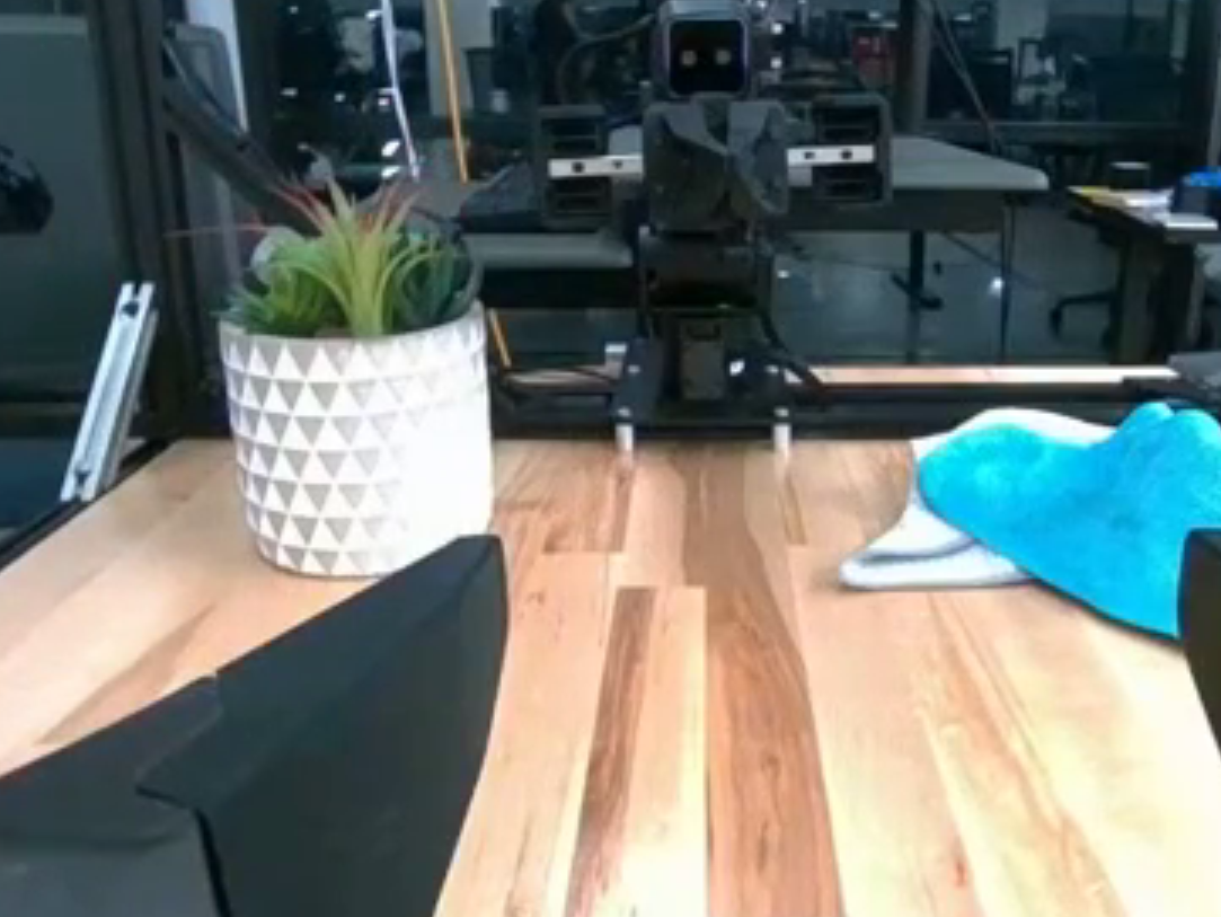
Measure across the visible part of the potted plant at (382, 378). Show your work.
Physical size ≈ 11.9 cm
Opposite edges: (228, 389), (484, 371)
Size in the image = √((484 − 228)² + (389 − 371)²) = 257 px
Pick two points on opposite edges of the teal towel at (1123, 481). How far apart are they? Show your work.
Physical size ≈ 10.2 cm
Opposite edges: (1060, 590), (1168, 406)
Size in the image = √((1168 − 1060)² + (590 − 406)²) = 213 px
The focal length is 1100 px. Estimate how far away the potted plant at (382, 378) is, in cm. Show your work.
Distance from the camera = focal length × physical size / size in the image = 1100 × 11.9 / 257 = 50.9 cm
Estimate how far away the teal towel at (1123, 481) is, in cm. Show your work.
Distance from the camera = focal length × physical size / size in the image = 1100 × 10.2 / 213 = 52.7 cm
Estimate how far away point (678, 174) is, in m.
0.584
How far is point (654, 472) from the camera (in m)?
0.688
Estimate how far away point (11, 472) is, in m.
0.730
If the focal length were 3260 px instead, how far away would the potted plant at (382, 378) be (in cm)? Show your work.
Distance from the camera = focal length × physical size / size in the image = 3260 × 11.9 / 257 = 150.9 cm
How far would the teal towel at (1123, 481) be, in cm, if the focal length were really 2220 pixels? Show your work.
Distance from the camera = focal length × physical size / size in the image = 2220 × 10.2 / 213 = 106.3 cm
